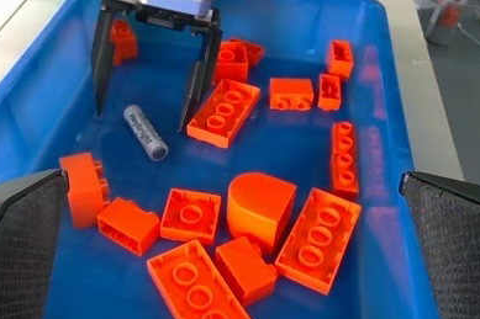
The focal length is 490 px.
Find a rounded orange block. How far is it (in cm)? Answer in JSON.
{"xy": [260, 197], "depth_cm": 25.2}
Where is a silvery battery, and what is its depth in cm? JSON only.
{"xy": [137, 122], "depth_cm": 31.4}
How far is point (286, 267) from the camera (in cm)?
24.2
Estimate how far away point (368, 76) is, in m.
0.320
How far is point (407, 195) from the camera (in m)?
0.100
